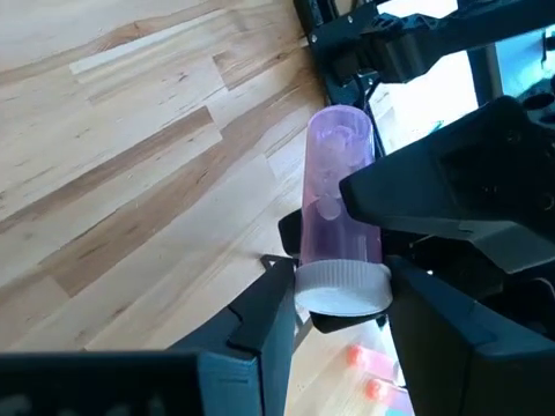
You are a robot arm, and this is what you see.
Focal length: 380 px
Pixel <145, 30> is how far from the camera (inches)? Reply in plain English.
The z-distance from the camera to pixel <145, 30> is 16 in.
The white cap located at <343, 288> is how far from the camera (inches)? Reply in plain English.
The z-distance from the camera to the white cap located at <343, 288> is 4 in.
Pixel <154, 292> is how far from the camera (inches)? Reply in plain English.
The z-distance from the camera to pixel <154, 292> is 16 in.
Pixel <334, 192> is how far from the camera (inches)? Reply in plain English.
The z-distance from the camera to pixel <334, 192> is 5 in.
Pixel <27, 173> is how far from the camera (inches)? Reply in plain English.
The z-distance from the camera to pixel <27, 173> is 13 in.
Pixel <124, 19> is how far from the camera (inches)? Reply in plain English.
The z-distance from the camera to pixel <124, 19> is 15 in.
